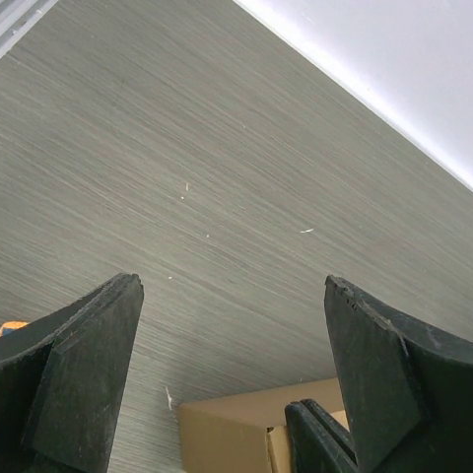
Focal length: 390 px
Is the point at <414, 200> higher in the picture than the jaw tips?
yes
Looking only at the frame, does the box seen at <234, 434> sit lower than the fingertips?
yes
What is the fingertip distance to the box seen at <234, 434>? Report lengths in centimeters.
approx 18.5 cm
